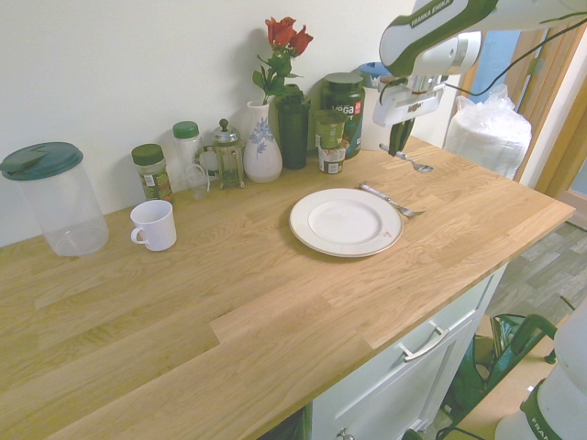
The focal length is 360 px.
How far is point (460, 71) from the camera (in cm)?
65.9
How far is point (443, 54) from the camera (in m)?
0.622
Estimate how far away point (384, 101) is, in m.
0.758
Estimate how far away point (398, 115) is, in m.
0.796
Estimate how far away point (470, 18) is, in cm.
48.2
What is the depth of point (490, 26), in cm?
48.3
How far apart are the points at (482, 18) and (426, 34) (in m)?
0.094
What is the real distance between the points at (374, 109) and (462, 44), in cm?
21.0
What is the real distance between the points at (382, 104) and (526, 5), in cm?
34.1
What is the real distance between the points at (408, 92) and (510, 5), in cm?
32.4
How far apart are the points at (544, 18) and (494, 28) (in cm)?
5.9
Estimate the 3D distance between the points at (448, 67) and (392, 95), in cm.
12.8
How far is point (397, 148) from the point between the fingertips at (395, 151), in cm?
2.2
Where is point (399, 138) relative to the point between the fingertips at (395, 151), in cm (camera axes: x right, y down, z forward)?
-0.3, -2.3, -4.2
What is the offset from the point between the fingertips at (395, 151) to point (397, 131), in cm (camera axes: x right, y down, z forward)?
-1.1, -3.7, -5.5
